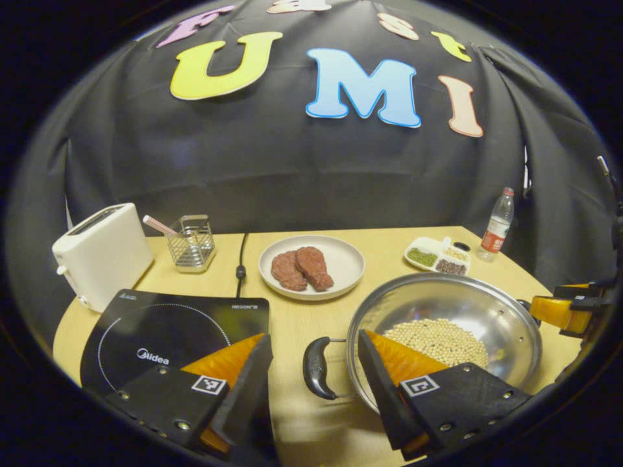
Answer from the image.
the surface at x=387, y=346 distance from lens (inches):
4.5
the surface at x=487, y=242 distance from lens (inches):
16.7
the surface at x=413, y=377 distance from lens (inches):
2.9
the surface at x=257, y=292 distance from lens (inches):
13.9
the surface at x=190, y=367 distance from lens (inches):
3.1
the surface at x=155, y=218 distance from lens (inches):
20.8
